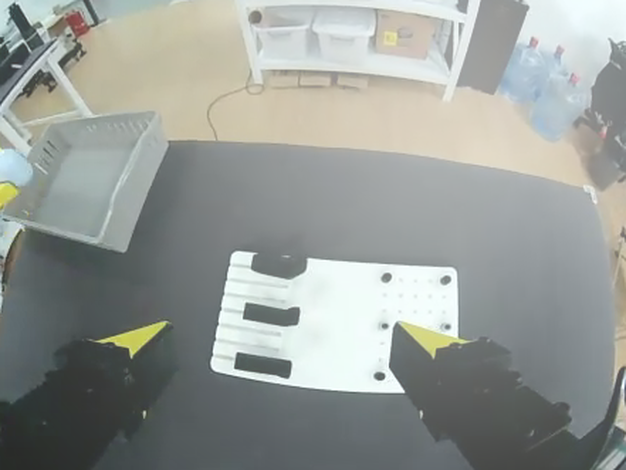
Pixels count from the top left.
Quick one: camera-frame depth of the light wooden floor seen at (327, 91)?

1.57 metres.

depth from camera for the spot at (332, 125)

1.46 metres.

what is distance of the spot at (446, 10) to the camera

1.01 metres.

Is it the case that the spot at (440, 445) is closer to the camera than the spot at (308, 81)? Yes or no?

Yes.

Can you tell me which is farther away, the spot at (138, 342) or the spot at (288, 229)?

The spot at (288, 229).

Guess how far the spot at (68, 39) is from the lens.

2.11 metres.

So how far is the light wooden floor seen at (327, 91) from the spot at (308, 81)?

0.12 metres.

